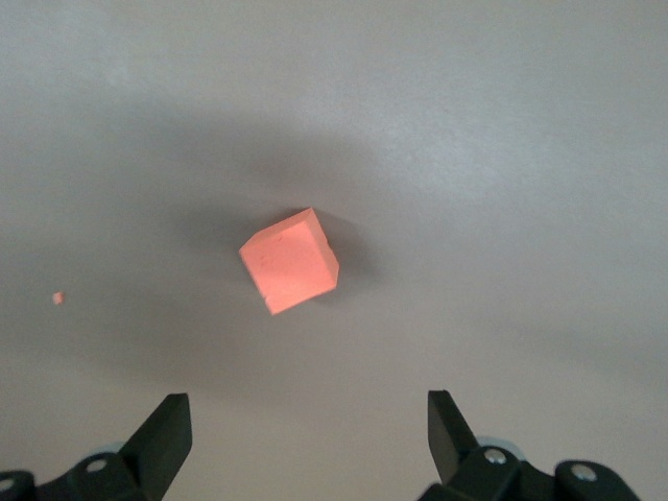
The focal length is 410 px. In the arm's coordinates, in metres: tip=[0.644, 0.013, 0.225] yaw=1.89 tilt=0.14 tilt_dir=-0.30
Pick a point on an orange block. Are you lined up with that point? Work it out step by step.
Orange block: pixel (288, 258)
Going straight down, the gripper lands at: (339, 275)
Error right in the image ~ -0.038 m
Error up in the image ~ 0.018 m
Image right, in the arm's axes = (cos(yaw), sin(yaw)) = (cos(1.89), sin(1.89)) = (-0.314, 0.949)
Image up, in the arm's axes = (-sin(yaw), cos(yaw)) = (-0.949, -0.314)
Move = error right * image right + error up * image up = -0.038 * (-0.314, 0.949) + 0.018 * (-0.949, -0.314) = (-0.005, -0.042) m
Target = tip + move = (0.644, 0.013) + (-0.005, -0.042) = (0.639, -0.029) m
Distance to move = sqrt((-0.005)**2 + (-0.042)**2) = 0.042 m
Lined up (within 0.02 m)? 0.042 >= 0.02, so no
